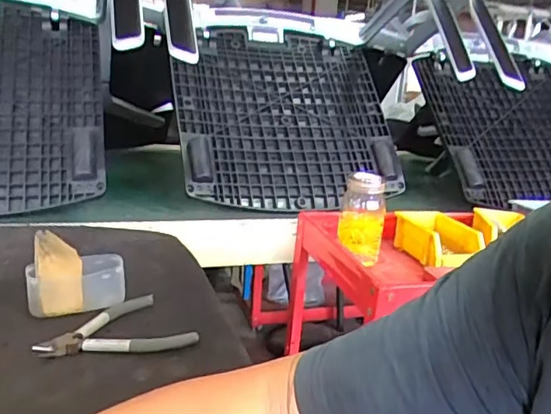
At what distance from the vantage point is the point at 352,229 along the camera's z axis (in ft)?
3.192

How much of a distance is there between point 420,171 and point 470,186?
1.980ft

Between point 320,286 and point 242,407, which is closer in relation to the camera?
point 242,407

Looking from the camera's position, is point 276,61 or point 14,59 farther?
point 276,61

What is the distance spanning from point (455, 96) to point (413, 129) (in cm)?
57.8

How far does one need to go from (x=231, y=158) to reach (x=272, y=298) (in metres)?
1.304

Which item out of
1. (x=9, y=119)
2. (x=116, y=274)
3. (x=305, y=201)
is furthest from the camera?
(x=305, y=201)

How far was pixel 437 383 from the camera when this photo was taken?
278mm

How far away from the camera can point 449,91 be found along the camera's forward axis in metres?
1.474

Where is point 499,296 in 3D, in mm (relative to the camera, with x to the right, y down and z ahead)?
(111, 44, 269)

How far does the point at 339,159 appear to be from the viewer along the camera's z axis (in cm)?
128.2

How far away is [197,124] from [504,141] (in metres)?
0.805

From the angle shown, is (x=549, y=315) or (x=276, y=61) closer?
(x=549, y=315)

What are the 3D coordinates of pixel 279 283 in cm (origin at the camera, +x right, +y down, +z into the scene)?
(1.7, 33.1, 235.9)

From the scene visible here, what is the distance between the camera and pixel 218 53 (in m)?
1.372

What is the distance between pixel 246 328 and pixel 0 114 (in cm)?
135.0

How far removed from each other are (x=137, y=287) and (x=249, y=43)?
100.9 cm

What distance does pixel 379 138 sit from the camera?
1316 mm

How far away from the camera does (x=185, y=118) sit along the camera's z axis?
1220 millimetres

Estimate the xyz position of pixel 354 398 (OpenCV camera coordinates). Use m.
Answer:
(0.043, 0.104, 0.296)

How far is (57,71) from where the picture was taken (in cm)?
114.7

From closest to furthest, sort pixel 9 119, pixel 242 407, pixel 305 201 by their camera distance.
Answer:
pixel 242 407, pixel 9 119, pixel 305 201

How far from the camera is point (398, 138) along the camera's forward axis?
225.4 cm
